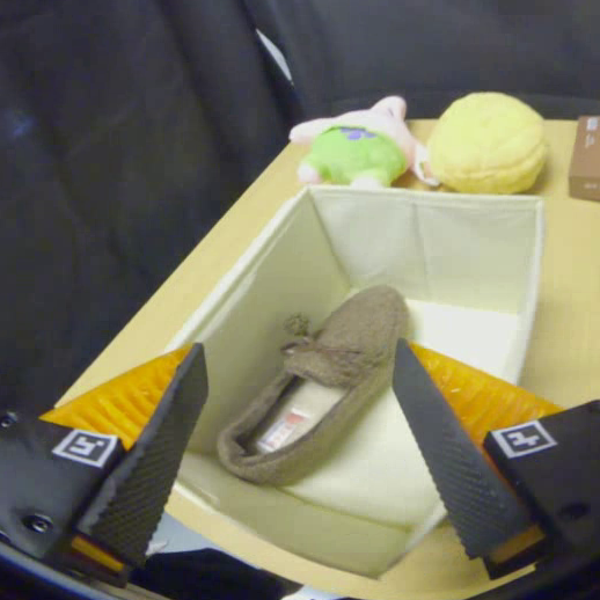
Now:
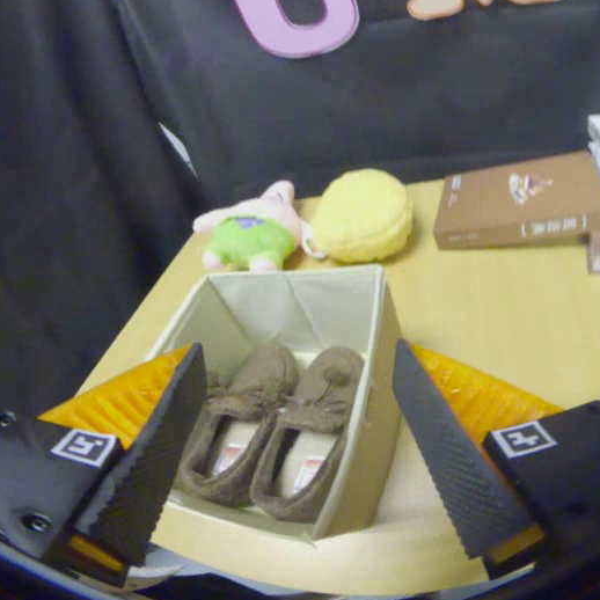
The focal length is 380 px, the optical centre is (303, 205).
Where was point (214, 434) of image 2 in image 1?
[279, 396]
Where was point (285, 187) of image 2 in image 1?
[397, 103]
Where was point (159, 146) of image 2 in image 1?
[255, 54]
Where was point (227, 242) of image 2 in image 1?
[329, 155]
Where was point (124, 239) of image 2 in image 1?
[209, 152]
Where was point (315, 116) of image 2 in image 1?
[433, 36]
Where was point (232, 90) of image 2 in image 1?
[341, 2]
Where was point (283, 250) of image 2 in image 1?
[392, 171]
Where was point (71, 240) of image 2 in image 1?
[148, 149]
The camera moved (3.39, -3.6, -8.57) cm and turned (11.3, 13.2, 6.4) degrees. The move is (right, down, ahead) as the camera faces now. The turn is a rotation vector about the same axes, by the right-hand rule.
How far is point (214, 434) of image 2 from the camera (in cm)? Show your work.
Same point in image 1: (279, 396)
Lens distortion: too large to triangulate
Depth ≈ 34.5 cm
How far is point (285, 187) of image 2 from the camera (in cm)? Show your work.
Same point in image 1: (397, 103)
Lens distortion: too large to triangulate
Depth ≈ 80.5 cm
